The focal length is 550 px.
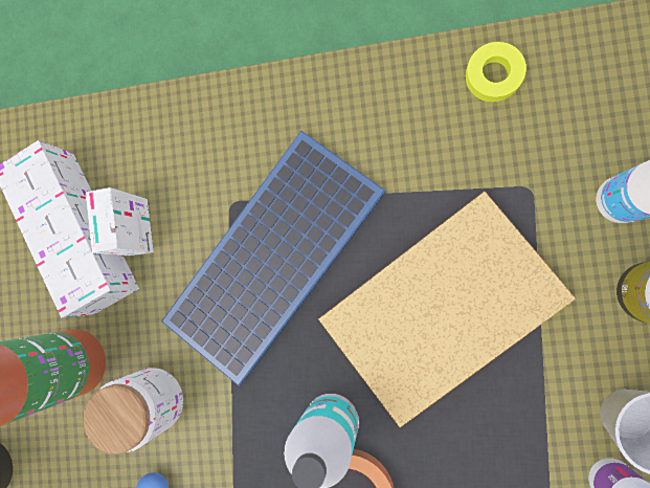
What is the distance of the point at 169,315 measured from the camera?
2.251 ft

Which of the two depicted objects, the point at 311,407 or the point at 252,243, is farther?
the point at 252,243

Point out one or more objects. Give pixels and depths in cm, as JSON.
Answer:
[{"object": "keyboard", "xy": [272, 257], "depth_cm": 67.0}, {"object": "jar", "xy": [132, 411], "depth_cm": 58.9}, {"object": "box", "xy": [62, 229], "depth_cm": 64.5}]

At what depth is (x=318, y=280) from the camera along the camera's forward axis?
0.669 meters

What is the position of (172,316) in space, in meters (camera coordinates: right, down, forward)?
(-0.194, 0.092, 0.682)

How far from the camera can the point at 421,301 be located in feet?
2.097

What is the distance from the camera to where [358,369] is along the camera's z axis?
0.644 meters

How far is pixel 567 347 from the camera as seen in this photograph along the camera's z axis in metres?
0.638

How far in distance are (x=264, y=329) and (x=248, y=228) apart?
4.95 inches

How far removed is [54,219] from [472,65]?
53.3 centimetres

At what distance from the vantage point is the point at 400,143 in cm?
67.6

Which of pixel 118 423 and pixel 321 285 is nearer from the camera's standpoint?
pixel 118 423

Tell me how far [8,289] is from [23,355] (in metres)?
0.210

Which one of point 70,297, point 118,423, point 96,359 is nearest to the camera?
point 118,423

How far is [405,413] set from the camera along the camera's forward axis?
0.634m

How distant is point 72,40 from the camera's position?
1431 mm

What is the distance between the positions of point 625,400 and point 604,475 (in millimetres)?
92

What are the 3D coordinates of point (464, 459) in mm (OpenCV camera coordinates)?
(162, 251, 645)
